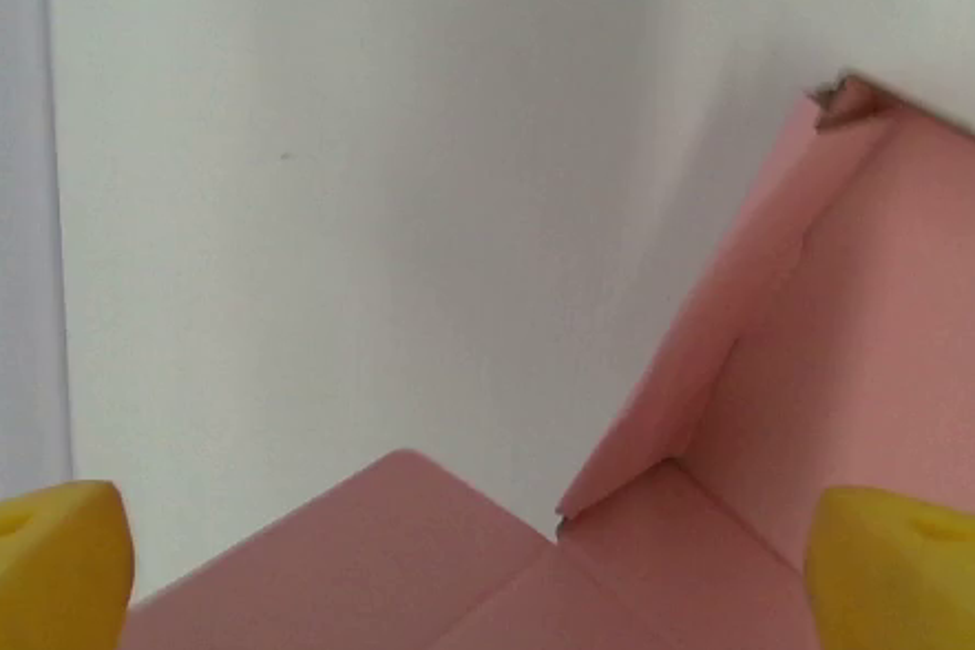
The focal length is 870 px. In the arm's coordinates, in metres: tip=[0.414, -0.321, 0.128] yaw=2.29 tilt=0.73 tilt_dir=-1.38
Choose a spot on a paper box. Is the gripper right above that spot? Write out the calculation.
Paper box: pixel (942, 341)
Spot straight below the gripper: (815, 321)
Error right in the image ~ 0.024 m
Error up in the image ~ 0.000 m
Image right, in the arm's axes = (cos(yaw), sin(yaw)) = (cos(2.29), sin(2.29)) = (-0.659, 0.752)
Image up, in the arm's axes = (-sin(yaw), cos(yaw)) = (-0.752, -0.659)
Move = error right * image right + error up * image up = 0.024 * (-0.659, 0.752) + 0.000 * (-0.752, -0.659) = (-0.016, 0.018) m
New position = tip + move = (0.414, -0.321) + (-0.016, 0.018) = (0.398, -0.303) m
Distance to move = sqrt((-0.016)**2 + 0.018**2) = 0.024 m
Lined up (within 0.02 m)? 0.024 >= 0.02, so no
